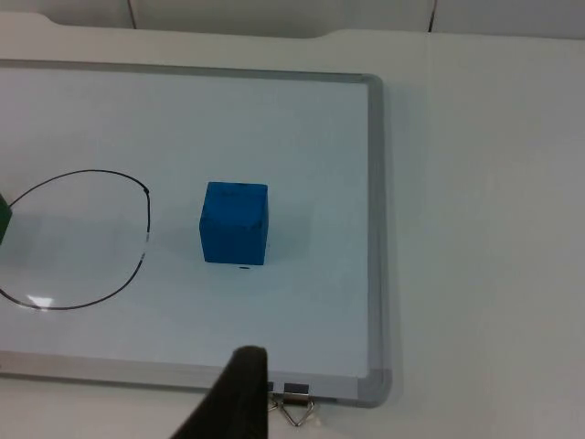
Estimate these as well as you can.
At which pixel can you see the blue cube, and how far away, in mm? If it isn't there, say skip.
x=235, y=222, 431 mm
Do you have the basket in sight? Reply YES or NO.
NO
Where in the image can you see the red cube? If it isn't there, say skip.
skip
